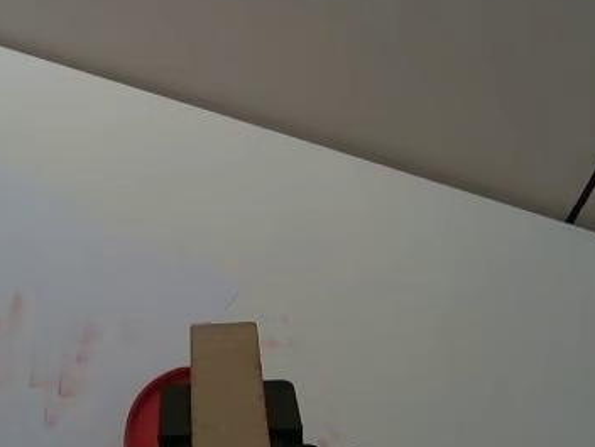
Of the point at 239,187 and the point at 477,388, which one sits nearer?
the point at 477,388

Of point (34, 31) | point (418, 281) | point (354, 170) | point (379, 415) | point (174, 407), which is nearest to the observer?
point (174, 407)

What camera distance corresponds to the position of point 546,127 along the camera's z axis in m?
0.43

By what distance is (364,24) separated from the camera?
414mm

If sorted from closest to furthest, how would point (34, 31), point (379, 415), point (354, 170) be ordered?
1. point (379, 415)
2. point (354, 170)
3. point (34, 31)

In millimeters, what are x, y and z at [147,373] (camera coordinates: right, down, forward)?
(-61, 61, 267)

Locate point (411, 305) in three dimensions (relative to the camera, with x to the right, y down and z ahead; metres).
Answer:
(0.054, 0.040, 0.332)

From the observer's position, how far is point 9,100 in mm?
374

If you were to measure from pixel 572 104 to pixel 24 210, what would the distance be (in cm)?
32.1

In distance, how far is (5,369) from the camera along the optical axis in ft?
0.82

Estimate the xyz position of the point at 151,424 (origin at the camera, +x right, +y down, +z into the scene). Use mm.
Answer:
(-54, 74, 240)

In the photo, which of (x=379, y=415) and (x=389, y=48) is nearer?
(x=379, y=415)

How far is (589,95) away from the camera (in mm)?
414

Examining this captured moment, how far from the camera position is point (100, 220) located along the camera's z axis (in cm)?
32.1

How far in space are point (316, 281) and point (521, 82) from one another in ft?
0.62

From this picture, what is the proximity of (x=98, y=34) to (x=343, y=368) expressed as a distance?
295mm

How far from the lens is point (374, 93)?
0.44 metres

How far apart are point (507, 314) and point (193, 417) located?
0.23 m

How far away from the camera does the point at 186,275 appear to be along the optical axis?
1.018 feet

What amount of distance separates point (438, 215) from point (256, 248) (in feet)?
0.37

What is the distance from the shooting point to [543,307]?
0.35 m

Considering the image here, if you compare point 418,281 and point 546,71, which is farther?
point 546,71

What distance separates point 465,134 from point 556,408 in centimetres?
19.3
